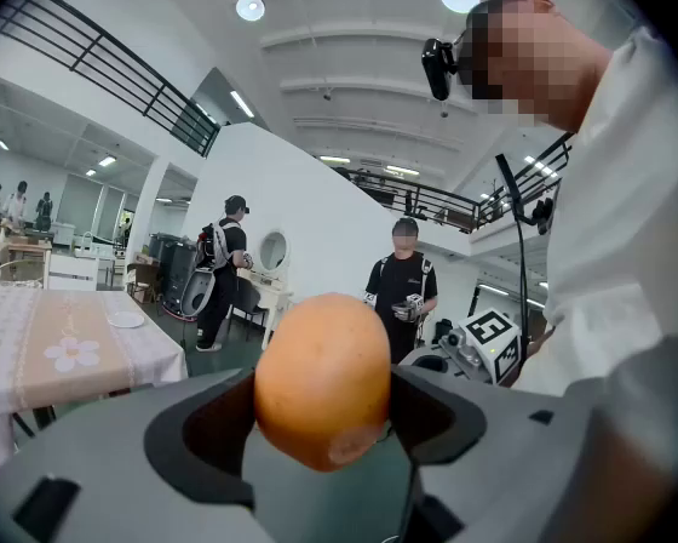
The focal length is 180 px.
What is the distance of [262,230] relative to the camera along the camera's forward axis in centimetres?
268.5

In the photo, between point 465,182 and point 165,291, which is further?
point 465,182

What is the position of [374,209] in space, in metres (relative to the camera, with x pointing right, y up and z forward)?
(0.505, 0.875, 2.496)

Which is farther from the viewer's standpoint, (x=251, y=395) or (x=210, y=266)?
(x=210, y=266)

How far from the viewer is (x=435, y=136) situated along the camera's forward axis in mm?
4674

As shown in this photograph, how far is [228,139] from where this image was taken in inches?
114.51

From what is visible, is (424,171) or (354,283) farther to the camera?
(424,171)

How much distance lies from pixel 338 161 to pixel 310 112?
81.44 inches

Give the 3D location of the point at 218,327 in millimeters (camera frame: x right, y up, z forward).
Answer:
(-1285, -600, 1667)

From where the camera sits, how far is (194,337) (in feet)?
5.597

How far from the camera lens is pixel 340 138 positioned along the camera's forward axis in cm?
576.1

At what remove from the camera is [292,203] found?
104.64 inches

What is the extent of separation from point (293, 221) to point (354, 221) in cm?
89.5

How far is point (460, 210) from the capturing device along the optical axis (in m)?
4.148

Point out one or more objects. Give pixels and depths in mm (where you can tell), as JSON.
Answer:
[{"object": "round orange fruit", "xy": [323, 377], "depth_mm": 67}, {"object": "small white plate", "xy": [125, 321]}]

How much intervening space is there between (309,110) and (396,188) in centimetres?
381.1

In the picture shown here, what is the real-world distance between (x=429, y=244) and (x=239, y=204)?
3.692m

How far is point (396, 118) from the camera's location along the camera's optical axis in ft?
14.577
